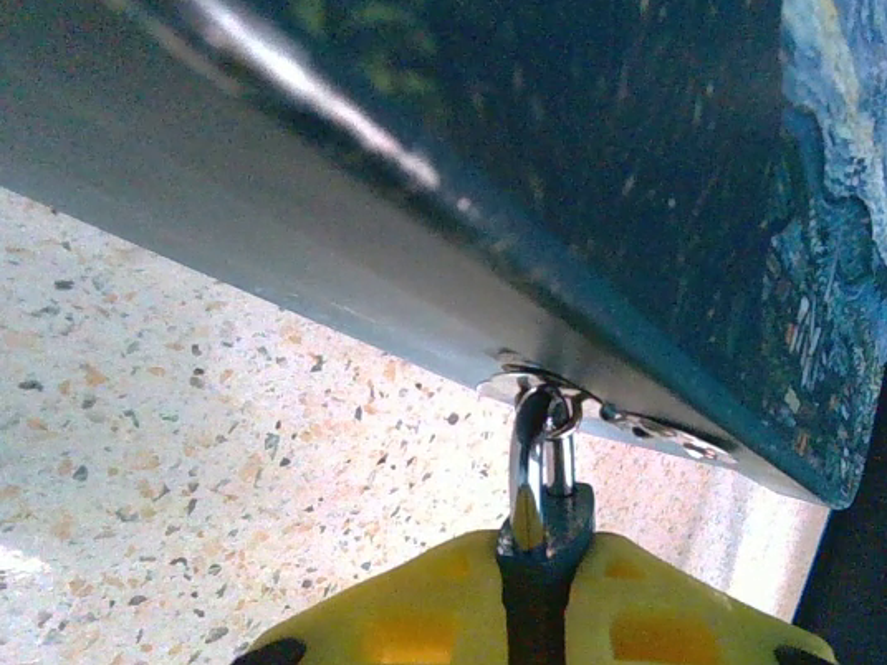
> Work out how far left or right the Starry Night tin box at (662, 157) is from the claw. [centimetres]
1.0 centimetres to the right, roughly.
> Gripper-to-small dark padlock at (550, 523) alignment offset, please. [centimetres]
0.1 centimetres to the right and 1.5 centimetres up, then it's aligned.
